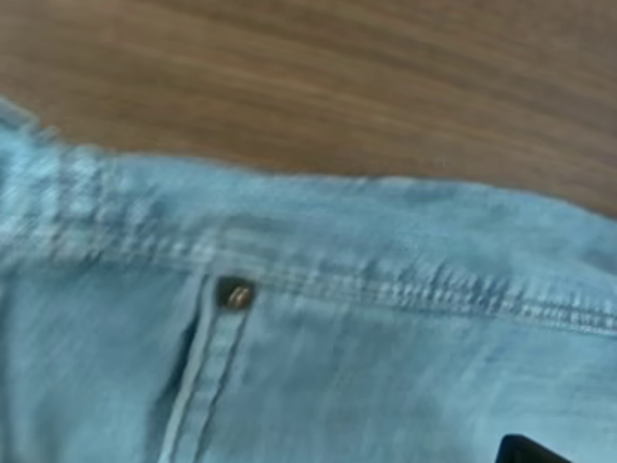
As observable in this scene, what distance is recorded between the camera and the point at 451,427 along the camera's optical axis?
0.740 feet

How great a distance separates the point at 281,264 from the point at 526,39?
14.6cm

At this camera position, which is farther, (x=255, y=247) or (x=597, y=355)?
(x=597, y=355)

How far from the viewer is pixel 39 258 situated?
16.2 centimetres

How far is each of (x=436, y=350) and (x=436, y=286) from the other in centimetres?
2.4

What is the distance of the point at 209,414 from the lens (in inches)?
7.20

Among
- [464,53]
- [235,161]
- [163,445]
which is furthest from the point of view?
[464,53]

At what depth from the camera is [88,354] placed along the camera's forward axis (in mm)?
167

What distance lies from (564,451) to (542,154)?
0.389 ft

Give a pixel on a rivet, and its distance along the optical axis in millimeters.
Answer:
[231,295], 188 millimeters

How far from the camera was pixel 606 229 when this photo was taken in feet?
0.883

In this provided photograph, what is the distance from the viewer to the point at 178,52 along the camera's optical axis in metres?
0.191

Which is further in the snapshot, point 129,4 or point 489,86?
point 489,86

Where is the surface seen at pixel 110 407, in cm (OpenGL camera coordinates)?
(-5.9, -5.2, -16.9)

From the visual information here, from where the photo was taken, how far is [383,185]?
8.72 inches

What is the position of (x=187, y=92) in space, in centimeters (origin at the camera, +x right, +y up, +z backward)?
(-4.0, 4.5, -19.1)

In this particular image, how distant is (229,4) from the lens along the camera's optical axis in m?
0.201

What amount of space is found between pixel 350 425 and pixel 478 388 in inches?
2.18
